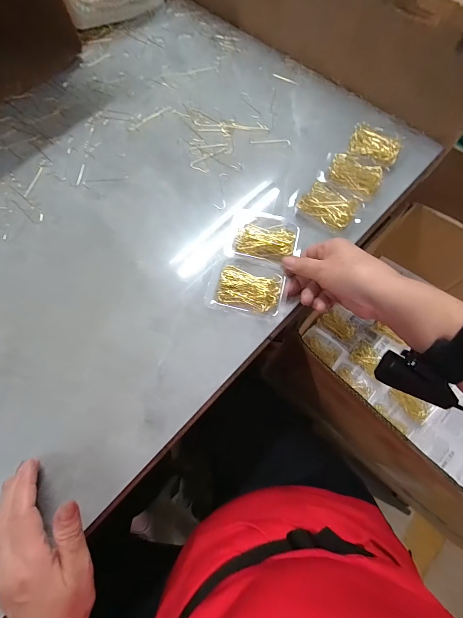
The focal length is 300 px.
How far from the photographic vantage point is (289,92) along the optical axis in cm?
49.9

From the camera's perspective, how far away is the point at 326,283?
30.4 centimetres

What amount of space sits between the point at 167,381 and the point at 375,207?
360 millimetres

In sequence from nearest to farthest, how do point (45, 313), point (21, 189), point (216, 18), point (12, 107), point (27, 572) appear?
point (27, 572) < point (45, 313) < point (21, 189) < point (12, 107) < point (216, 18)

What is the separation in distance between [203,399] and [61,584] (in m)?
0.18

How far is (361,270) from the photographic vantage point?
0.913ft

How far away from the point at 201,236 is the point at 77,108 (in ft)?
1.09

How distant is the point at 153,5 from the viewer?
593 millimetres

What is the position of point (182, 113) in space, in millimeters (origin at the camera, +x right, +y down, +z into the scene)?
(-80, -317, 482)

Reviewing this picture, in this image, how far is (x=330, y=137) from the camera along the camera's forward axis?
459mm

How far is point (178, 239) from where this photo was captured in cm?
39.4

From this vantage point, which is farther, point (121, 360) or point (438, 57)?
point (438, 57)

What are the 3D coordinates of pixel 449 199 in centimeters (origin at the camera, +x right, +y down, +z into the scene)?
(70.8, -35.6, 96.0)

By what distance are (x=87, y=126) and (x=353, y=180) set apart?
1.373ft

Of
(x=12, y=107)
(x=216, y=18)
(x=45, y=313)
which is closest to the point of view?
(x=45, y=313)

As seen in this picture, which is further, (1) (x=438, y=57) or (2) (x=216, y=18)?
(2) (x=216, y=18)

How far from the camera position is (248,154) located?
0.45 meters

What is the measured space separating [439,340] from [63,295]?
0.41m

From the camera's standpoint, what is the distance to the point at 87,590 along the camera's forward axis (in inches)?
9.68

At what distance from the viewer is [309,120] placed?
476 mm

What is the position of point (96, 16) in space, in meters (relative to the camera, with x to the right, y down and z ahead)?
(-0.279, -0.603, 0.610)

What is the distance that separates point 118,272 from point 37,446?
211 mm

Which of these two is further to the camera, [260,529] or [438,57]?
[438,57]
